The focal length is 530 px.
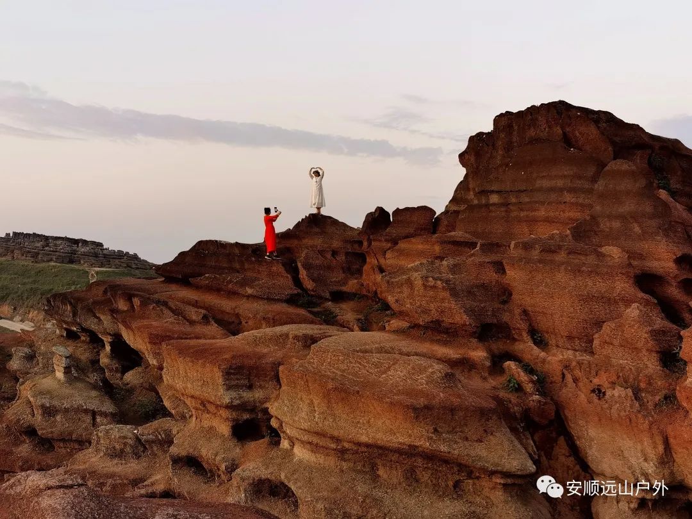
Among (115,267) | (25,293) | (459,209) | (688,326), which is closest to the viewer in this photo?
(688,326)

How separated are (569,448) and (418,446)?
4100mm

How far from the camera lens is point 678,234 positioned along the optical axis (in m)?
14.0

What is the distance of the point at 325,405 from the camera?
12258 millimetres

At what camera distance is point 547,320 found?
46.3 feet

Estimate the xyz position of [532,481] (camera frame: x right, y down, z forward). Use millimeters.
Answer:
(4224, 5039, 12000)

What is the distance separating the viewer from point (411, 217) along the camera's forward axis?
21328 mm

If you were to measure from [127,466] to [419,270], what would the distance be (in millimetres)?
10709

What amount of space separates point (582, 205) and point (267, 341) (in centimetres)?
1044

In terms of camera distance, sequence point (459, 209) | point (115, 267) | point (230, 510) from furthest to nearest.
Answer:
1. point (115, 267)
2. point (459, 209)
3. point (230, 510)

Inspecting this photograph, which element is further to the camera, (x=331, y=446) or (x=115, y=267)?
(x=115, y=267)

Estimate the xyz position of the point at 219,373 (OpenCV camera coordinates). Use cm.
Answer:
(-349, 315, 1457)

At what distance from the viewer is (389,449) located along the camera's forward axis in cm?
1148

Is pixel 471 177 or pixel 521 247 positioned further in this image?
pixel 471 177

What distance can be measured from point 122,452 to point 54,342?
38.2 feet

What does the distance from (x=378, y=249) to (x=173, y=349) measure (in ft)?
29.5

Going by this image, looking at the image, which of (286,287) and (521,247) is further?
(286,287)

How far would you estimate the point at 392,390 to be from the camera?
38.5 feet

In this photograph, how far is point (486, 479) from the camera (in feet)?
36.3

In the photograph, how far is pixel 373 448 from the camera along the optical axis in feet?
38.2

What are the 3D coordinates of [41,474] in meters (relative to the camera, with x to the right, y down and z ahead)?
(-5.28, 3.72, 9.16)

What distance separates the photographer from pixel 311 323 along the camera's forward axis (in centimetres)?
1825

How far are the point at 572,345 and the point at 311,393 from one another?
683 centimetres
